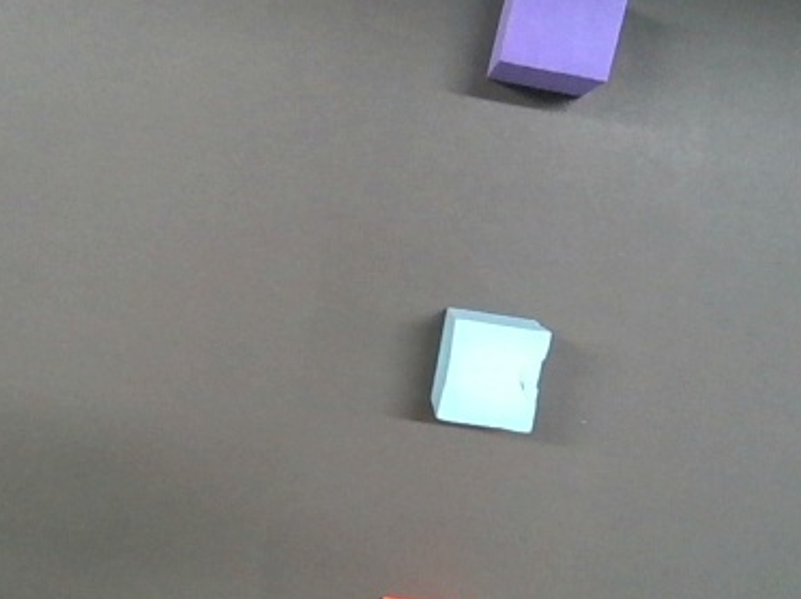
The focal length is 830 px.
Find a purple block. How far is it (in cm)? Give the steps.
Location: (565, 1)
Endpoints: (504, 11), (617, 36)
Size in pixels = √((617 − 504)² + (36 − 11)²) = 116 px
True size ≈ 6.3 cm
Depth = focal length × true size ÷ size in pixels = 830 × 6.3 ÷ 116 = 45.1 cm
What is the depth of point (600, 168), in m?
0.521
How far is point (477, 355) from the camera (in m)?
0.490
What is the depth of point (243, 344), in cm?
56.1
